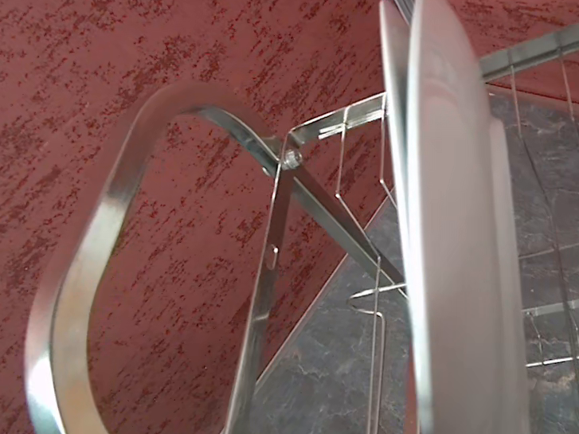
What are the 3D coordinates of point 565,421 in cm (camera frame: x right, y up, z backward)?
(23.9, -16.8, -43.7)

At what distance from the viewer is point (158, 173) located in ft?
1.920

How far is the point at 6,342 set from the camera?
1.852ft

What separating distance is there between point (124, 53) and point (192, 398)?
373 millimetres

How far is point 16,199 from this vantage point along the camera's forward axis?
52.9 cm

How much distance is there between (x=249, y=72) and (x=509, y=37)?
0.315m

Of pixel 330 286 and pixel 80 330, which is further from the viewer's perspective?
pixel 330 286

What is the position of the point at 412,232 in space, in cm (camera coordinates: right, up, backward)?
(2.3, -0.3, -9.8)

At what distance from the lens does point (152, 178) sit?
1.919ft

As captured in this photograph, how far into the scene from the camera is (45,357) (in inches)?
7.37

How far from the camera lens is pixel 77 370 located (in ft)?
0.625

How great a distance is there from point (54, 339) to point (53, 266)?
0.026m

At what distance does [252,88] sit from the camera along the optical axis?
1.994 feet

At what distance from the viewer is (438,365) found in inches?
3.71

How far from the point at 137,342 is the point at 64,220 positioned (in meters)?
0.150

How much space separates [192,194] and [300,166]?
0.315 m

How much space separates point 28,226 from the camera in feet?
1.774

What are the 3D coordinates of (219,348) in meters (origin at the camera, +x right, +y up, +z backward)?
(-0.072, -0.142, -0.692)

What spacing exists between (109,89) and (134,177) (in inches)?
13.44
